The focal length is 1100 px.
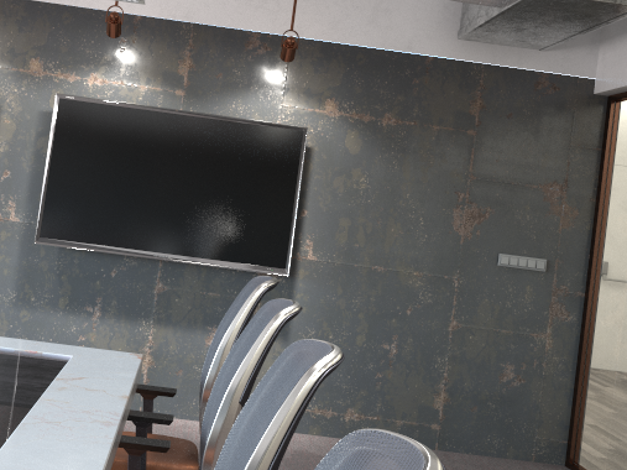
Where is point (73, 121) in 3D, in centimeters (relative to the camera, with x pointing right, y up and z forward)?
(-152, 71, 684)

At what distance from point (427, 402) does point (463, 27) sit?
8.00ft

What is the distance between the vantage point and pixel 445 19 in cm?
718

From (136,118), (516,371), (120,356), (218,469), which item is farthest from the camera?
(516,371)

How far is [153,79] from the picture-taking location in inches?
276

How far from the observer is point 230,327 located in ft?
13.2

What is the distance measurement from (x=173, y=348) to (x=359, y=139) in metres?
1.81

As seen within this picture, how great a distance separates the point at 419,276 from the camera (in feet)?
23.7

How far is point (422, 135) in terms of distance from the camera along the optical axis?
7197mm

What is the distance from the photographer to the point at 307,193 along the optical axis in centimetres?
714

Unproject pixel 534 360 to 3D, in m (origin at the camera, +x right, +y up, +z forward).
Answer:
(1.44, -0.81, 7.33)

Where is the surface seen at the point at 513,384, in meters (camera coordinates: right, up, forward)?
(1.30, -0.96, 7.32)

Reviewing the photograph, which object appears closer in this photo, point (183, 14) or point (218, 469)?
point (218, 469)

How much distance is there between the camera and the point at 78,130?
6.84 meters

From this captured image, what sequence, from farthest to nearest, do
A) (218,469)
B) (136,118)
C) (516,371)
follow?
(516,371) → (136,118) → (218,469)

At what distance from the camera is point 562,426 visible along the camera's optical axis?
7.37m

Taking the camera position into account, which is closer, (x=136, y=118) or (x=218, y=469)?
(x=218, y=469)

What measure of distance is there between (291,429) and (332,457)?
581mm

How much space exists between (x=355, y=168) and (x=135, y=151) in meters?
1.43

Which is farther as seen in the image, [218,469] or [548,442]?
[548,442]

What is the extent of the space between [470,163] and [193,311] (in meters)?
2.04

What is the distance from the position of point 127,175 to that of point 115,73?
68 centimetres

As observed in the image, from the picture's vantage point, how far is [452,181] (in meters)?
7.23
